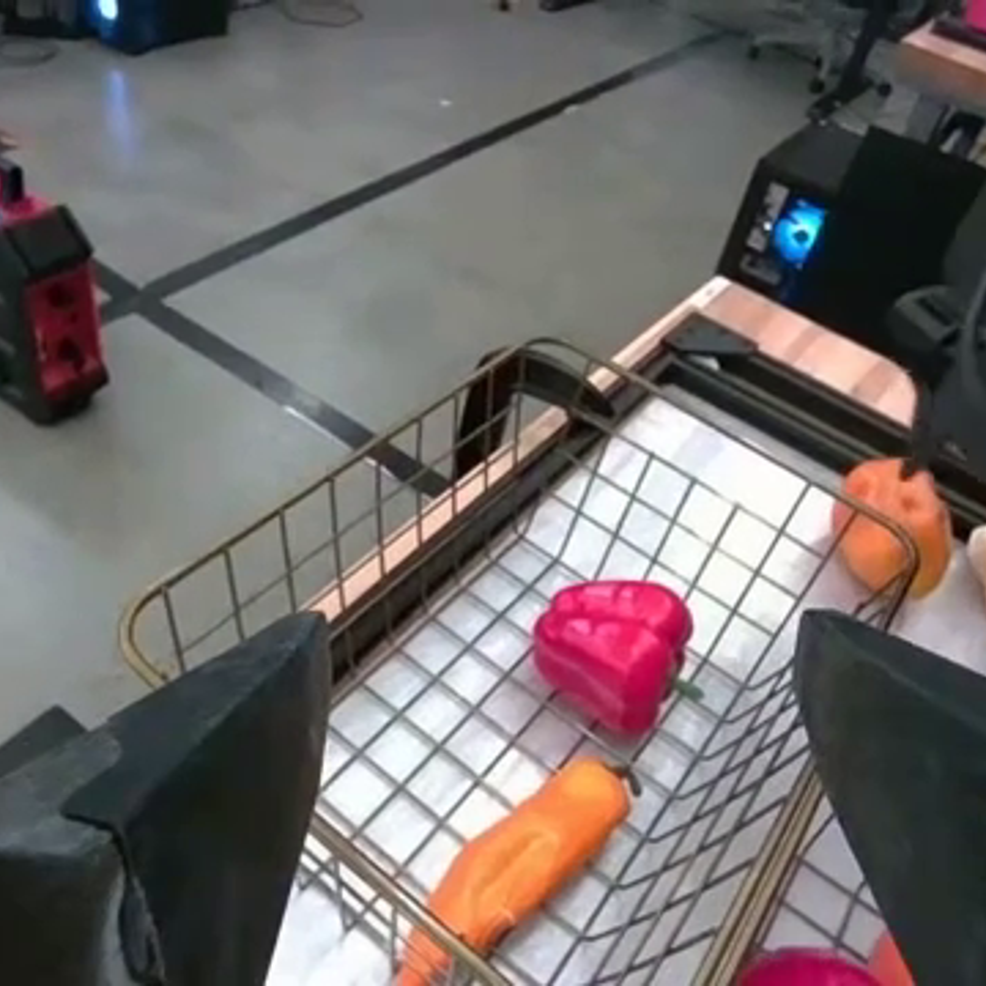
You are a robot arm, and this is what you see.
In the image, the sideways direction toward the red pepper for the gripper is right.
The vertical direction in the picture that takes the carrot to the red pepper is up.
